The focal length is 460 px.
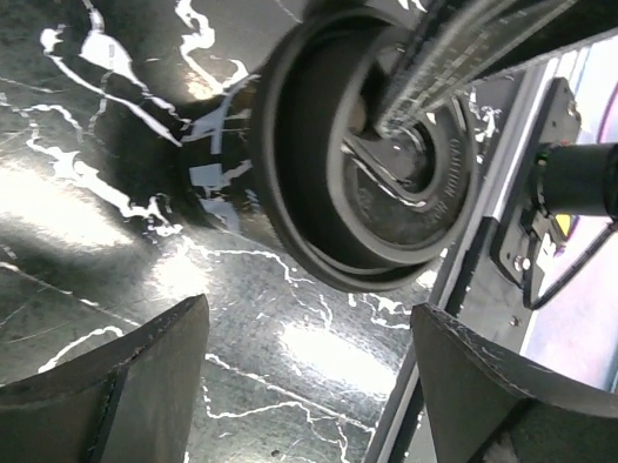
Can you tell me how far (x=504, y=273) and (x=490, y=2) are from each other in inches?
13.17

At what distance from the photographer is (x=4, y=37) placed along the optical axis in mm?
163

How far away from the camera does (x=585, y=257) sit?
35.7 cm

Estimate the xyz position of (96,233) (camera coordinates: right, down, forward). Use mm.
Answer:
(-86, 1, 186)

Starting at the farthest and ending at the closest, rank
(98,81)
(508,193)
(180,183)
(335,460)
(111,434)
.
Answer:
(508,193), (335,460), (180,183), (98,81), (111,434)

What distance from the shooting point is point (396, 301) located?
31.1 cm

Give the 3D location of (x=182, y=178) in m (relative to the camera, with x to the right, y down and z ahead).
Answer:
(-0.056, -0.023, 0.205)

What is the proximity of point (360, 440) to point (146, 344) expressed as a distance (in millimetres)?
238

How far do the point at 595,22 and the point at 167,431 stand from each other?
150 millimetres

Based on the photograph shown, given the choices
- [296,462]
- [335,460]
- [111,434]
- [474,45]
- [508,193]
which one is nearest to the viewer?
[111,434]

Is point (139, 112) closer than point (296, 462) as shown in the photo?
Yes

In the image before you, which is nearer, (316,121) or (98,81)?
(316,121)

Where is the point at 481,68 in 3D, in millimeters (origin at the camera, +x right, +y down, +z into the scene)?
(49, -46, 130)

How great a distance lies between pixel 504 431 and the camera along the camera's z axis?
0.08m

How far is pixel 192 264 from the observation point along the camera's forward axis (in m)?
0.21

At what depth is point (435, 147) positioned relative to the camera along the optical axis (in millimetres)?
148

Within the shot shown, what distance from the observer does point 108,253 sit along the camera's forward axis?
7.46 inches

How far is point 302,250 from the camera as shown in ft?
0.43

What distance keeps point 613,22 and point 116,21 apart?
0.567 feet

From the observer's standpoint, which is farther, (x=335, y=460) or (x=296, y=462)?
(x=335, y=460)

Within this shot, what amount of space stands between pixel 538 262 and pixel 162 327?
1.323 ft

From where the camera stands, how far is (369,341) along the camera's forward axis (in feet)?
0.97

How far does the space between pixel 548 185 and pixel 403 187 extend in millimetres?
313
